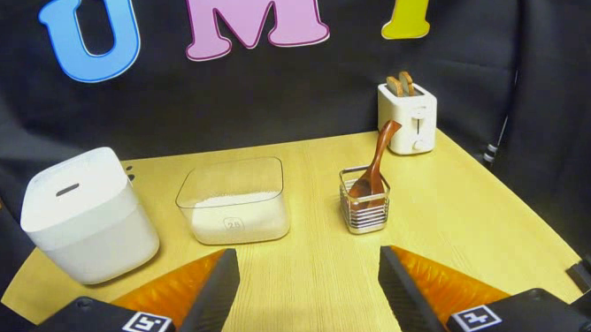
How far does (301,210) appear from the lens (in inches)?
22.90

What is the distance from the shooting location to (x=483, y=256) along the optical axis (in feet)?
1.253

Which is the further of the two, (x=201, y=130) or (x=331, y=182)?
(x=201, y=130)

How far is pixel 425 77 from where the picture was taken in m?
0.782

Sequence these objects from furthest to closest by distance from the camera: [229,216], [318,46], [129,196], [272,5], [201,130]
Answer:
[201,130] → [318,46] → [272,5] → [229,216] → [129,196]

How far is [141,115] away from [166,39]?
26.8 centimetres

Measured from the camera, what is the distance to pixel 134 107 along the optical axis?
0.688 meters

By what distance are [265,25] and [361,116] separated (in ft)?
1.408

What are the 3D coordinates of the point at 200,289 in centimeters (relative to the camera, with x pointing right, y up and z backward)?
(-4.0, -6.1, -10.8)

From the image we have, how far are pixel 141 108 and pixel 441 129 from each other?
945mm

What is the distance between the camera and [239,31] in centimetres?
58.0

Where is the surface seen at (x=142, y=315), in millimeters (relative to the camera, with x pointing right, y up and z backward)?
(-51, -60, -74)

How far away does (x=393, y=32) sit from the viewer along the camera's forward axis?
0.665m

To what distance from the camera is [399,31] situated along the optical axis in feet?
2.179

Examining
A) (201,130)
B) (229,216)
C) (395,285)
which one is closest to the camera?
(395,285)

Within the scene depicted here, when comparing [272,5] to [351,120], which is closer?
[272,5]

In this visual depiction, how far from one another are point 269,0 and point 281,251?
59.3 cm

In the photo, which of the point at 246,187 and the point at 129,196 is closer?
the point at 129,196

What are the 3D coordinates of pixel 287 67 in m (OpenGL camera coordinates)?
(-0.020, 0.284, -0.687)

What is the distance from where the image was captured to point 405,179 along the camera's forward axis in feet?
2.053

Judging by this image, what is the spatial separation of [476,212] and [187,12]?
78.7cm

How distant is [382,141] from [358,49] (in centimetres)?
35.8

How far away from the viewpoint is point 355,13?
1.986 feet
